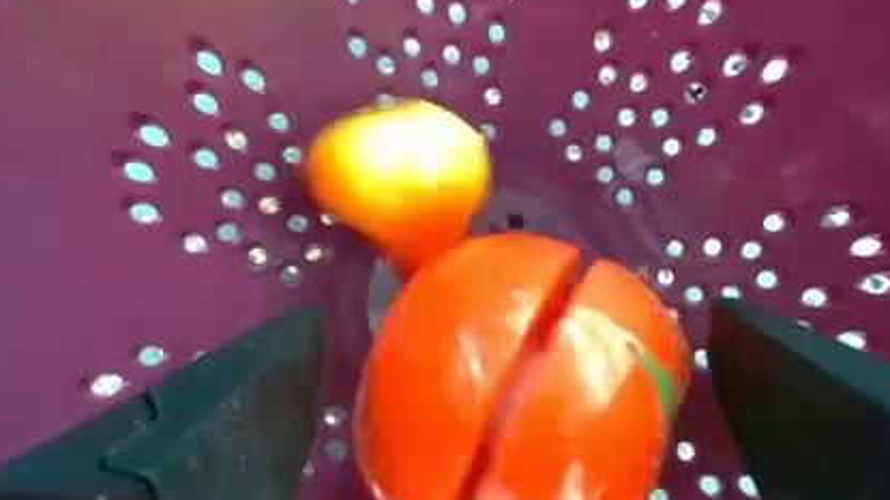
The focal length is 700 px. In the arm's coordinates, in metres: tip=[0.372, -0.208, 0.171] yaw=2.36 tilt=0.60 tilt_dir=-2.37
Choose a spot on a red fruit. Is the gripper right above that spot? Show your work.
Red fruit: pixel (515, 406)
Where the gripper would land: (536, 339)
Error right in the picture: about -0.004 m
Error up in the picture: about -0.010 m
Picture right, in the arm's axes = (cos(yaw), sin(yaw)) = (cos(2.36), sin(2.36)) = (-0.710, 0.704)
Picture up, in the arm's axes = (-sin(yaw), cos(yaw)) = (-0.704, -0.710)
Move = error right * picture right + error up * picture up = -0.004 * (-0.710, 0.704) + (-0.010) * (-0.704, -0.710) = (0.010, 0.004) m
Target = tip + move = (0.372, -0.208) + (0.010, 0.004) = (0.382, -0.204) m
Distance to move = sqrt(0.010^2 + 0.004^2) = 0.011 m
Lined up (within 0.02 m)? 0.011 < 0.02, so yes
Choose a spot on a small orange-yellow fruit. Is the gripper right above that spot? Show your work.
Small orange-yellow fruit: pixel (402, 177)
Where the gripper would land: (536, 339)
Error right in the picture: about -0.023 m
Error up in the picture: about 0.028 m
Picture right, in the arm's axes = (cos(yaw), sin(yaw)) = (cos(2.36), sin(2.36)) = (-0.710, 0.704)
Picture up, in the arm's axes = (-sin(yaw), cos(yaw)) = (-0.704, -0.710)
Move = error right * picture right + error up * picture up = -0.023 * (-0.710, 0.704) + 0.028 * (-0.704, -0.710) = (-0.003, -0.036) m
Target = tip + move = (0.372, -0.208) + (-0.003, -0.036) = (0.369, -0.244) m
Distance to move = sqrt((-0.003)^2 + (-0.036)^2) = 0.036 m
Lined up (within 0.02 m)? 0.036 >= 0.02, so no
